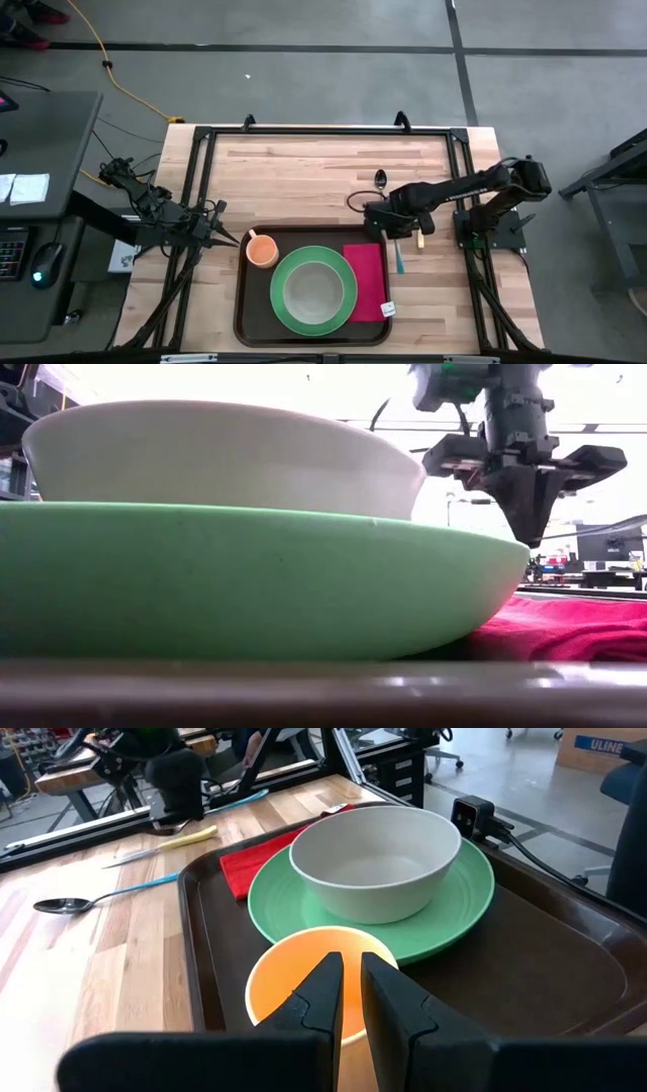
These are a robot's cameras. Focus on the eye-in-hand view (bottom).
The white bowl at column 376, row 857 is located 325 millimeters from the end effector's fingertips.
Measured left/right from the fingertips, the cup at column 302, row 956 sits 26 millimeters left.
